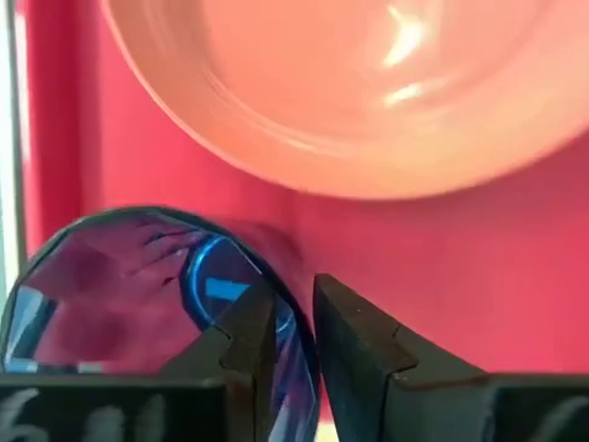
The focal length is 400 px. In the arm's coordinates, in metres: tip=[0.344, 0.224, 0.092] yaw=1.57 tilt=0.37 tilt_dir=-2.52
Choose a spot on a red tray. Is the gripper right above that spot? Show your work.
Red tray: at (502, 263)
Going straight down, the gripper lands at: (325, 252)
Offset right in the picture: about 0.085 m
Offset up in the picture: about -0.004 m
Picture right, in the arm's axes = (cos(yaw), sin(yaw)) = (cos(1.57), sin(1.57)) = (0.001, 1.000)
Picture up, in the arm's axes = (-sin(yaw), cos(yaw)) = (-1.000, 0.001)
Move = offset right * picture right + offset up * picture up = 0.085 * (0.001, 1.000) + (-0.004) * (-1.000, 0.001) = (0.004, 0.085) m
Target = tip + move = (0.344, 0.224) + (0.004, 0.085) = (0.348, 0.309) m
Distance to move = sqrt(0.004^2 + 0.085^2) = 0.085 m
Lined up (within 0.02 m)? 0.085 >= 0.02, so no
